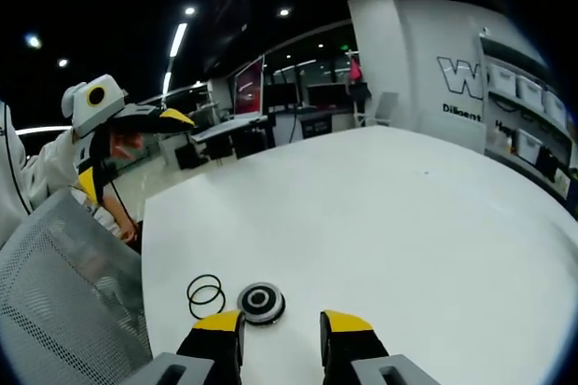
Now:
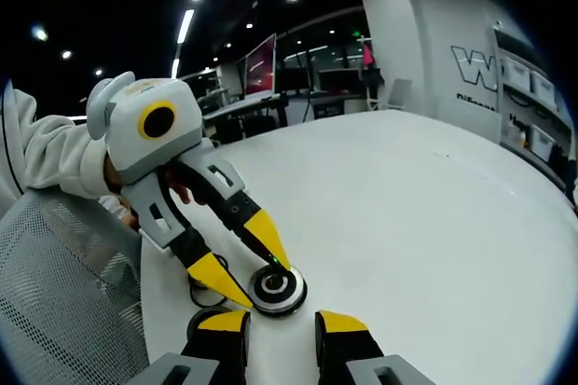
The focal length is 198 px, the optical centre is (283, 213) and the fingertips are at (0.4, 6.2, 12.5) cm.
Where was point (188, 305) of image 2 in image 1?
[187, 316]
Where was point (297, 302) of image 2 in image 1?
[277, 314]
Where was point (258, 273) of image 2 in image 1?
[245, 290]
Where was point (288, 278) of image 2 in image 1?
[269, 294]
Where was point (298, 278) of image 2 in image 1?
[278, 294]
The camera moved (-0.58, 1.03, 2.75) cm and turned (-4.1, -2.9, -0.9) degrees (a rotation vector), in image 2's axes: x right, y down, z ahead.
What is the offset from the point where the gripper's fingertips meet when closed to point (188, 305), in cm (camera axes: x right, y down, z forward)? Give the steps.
Match in image 1: (187, 316)
Lens distortion: too large to triangulate
Estimated depth ≈ 14.7 cm
Right of the camera ≈ -8.4 cm
Down from the camera ≈ 8.2 cm
Offset = (right, down, depth) - fingertips = (-8.4, 8.2, 14.7) - (0.4, 6.2, 12.5) = (-8.8, 2.0, 2.2) cm
Would the fingertips close on that exact spot? no
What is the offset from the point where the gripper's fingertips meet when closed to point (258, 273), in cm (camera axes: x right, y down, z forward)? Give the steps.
Match in image 1: (245, 290)
Lens distortion: small
Without the rotation = (245, 290) rotated by (4.1, 2.9, 0.9) degrees = (255, 273)
Shift in x = 255 - 258 = -3 px, too small to triangulate
Estimated depth ≈ 14.3 cm
Right of the camera ≈ -1.9 cm
Down from the camera ≈ 4.5 cm
Offset = (right, down, depth) - fingertips = (-1.9, 4.5, 14.3) - (0.4, 6.2, 12.5) = (-2.3, -1.7, 1.8) cm
Would the fingertips close on that exact spot? no
